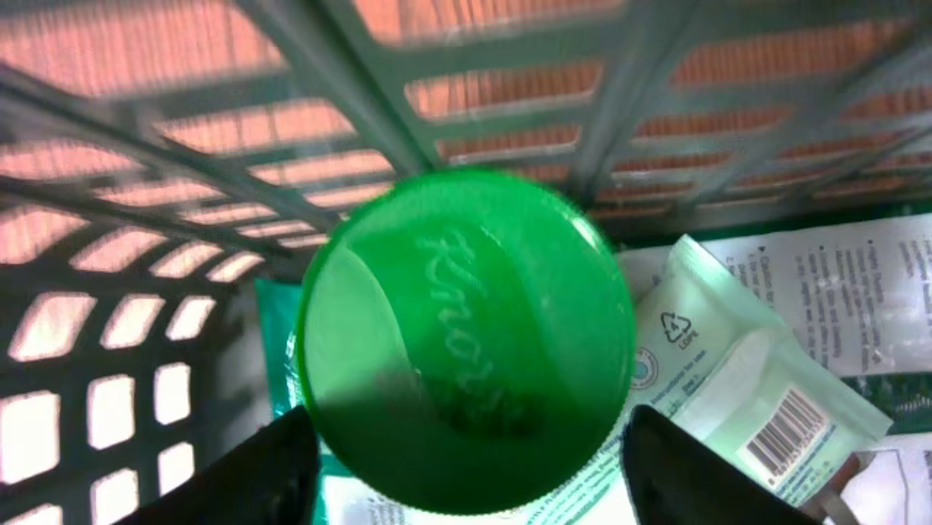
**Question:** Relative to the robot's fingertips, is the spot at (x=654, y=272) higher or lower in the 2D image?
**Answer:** Higher.

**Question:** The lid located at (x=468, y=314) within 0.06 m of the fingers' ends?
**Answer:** Yes.

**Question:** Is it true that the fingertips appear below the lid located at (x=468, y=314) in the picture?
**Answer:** Yes.

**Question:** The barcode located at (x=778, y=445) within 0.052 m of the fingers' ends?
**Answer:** No.

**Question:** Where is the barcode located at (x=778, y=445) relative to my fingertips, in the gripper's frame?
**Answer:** Right: 0.097 m, then down: 0.043 m, then forward: 0.035 m.

